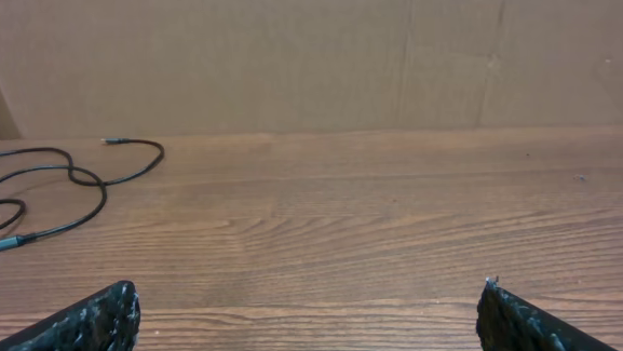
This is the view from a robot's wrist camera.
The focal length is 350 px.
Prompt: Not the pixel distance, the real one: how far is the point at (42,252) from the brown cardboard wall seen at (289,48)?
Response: 42.4 cm or so.

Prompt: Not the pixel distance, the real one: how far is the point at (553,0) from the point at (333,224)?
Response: 49.5 cm or so.

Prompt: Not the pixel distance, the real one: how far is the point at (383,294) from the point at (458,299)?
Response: 6.4 cm or so.

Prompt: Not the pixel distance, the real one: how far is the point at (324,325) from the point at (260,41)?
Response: 44.1 cm or so.

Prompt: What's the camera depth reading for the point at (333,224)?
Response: The camera is 39.5 cm from the point at (333,224).

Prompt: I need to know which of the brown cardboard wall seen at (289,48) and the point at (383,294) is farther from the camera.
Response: The brown cardboard wall seen at (289,48) is further.

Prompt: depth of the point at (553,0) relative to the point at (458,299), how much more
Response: The point at (553,0) is farther by 23.4 cm.

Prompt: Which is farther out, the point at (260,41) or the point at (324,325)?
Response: The point at (260,41) is further.

